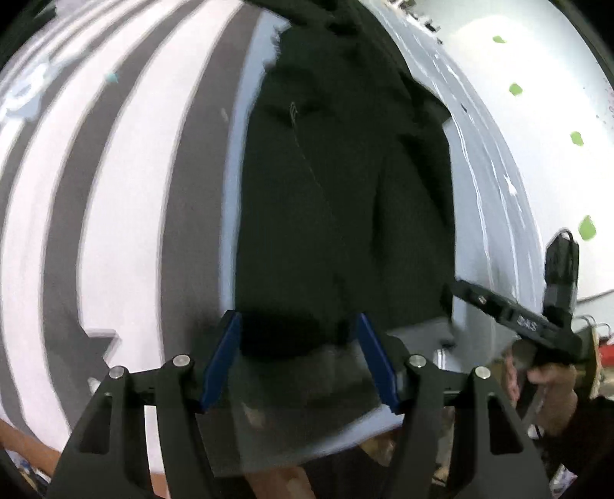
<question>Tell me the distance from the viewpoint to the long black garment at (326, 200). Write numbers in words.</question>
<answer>nineteen centimetres</answer>
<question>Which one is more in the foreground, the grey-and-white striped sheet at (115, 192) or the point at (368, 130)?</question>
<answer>the grey-and-white striped sheet at (115, 192)</answer>
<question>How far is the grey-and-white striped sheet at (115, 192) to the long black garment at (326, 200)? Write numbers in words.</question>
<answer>seventeen centimetres</answer>
